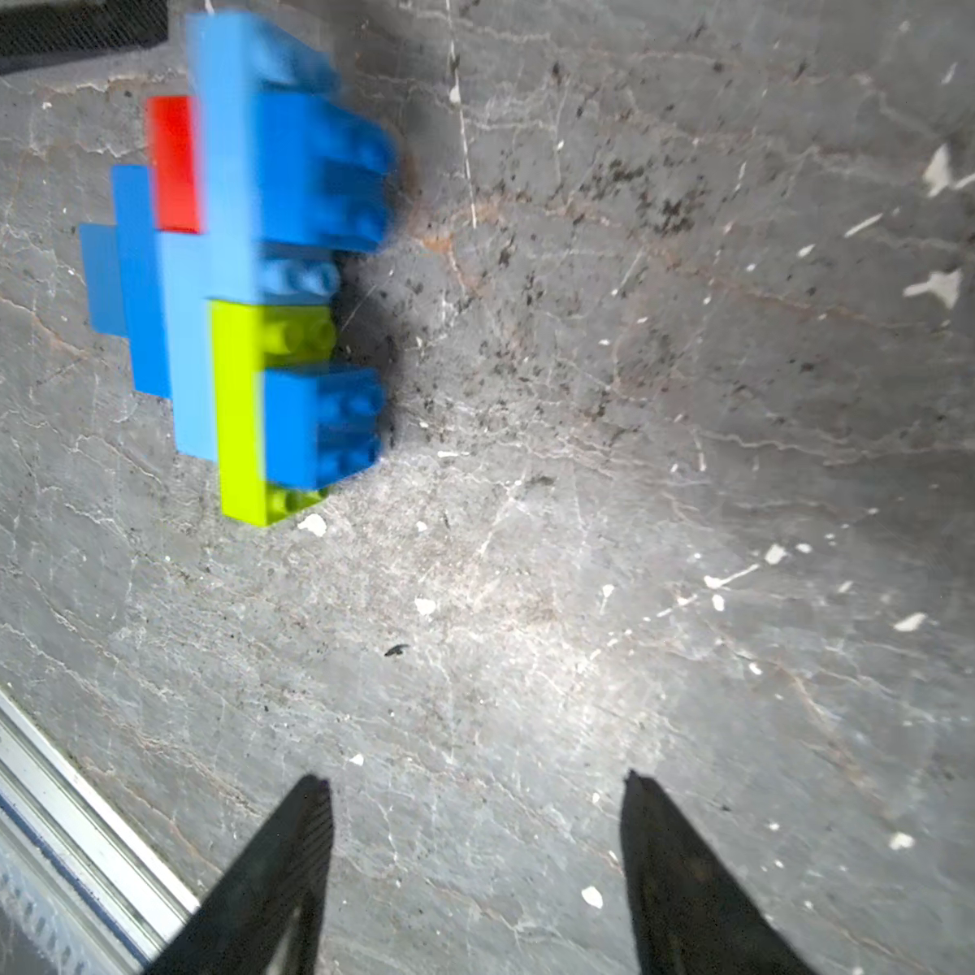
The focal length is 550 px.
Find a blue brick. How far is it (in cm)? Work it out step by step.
Position in the image: (324, 400)
Opposite edges: (264, 426), (375, 426)
Size in pixels = 375 - 264 = 111 px
Actual size ≈ 3.2 cm
Depth = focal length × actual size / size in pixels = 550 × 3.2 / 111 = 15.9 cm
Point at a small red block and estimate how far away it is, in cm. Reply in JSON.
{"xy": [172, 144], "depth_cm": 14.3}
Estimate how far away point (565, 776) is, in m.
0.189
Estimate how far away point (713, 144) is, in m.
0.144
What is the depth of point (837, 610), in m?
0.152
